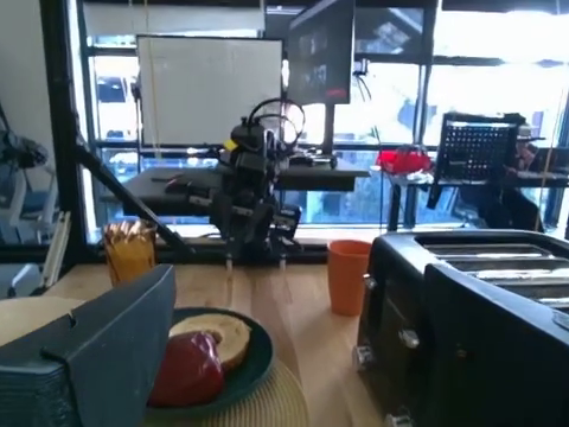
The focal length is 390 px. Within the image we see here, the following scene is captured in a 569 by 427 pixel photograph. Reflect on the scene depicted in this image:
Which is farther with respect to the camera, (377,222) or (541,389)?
(377,222)

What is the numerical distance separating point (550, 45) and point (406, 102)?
122.8cm

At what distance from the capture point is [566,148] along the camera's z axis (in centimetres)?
292.1

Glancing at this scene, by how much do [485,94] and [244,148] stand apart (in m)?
3.505

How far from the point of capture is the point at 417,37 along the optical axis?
3.376 meters

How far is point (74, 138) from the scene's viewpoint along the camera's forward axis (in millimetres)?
688

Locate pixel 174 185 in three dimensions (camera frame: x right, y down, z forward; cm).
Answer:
(-33.7, -8.5, 117.0)

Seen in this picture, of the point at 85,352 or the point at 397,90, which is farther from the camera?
the point at 397,90

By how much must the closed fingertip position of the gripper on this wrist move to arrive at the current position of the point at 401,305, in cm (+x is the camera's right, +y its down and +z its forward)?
(10.0, 6.4, 24.5)

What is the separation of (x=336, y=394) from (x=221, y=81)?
9.937ft

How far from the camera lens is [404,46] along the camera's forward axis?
3.399 metres

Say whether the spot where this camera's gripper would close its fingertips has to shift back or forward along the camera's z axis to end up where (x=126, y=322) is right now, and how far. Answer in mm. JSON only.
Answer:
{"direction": "back", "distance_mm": 35}

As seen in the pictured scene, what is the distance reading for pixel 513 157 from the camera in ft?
8.271

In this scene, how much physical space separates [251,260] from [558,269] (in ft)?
1.733

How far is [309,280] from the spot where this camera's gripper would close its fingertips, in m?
0.629

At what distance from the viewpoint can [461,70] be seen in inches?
135.23

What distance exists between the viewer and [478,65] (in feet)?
11.217

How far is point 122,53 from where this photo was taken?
325.4 centimetres

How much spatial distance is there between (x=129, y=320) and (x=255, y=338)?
1.409ft

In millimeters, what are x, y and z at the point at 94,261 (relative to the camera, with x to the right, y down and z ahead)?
(-386, 97, 761)

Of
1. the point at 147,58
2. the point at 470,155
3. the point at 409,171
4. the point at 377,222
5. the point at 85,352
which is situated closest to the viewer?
the point at 85,352

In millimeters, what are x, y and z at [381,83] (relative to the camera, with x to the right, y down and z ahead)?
(870, -1176, 3544)

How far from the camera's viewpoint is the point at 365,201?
3.389 meters

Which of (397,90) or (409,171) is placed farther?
(397,90)

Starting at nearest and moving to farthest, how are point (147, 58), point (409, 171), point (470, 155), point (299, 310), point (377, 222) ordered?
point (299, 310), point (470, 155), point (409, 171), point (147, 58), point (377, 222)

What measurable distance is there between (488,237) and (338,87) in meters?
0.791

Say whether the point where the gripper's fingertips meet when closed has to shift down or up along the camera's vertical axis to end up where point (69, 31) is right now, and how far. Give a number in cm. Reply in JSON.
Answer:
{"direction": "up", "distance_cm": 33.5}
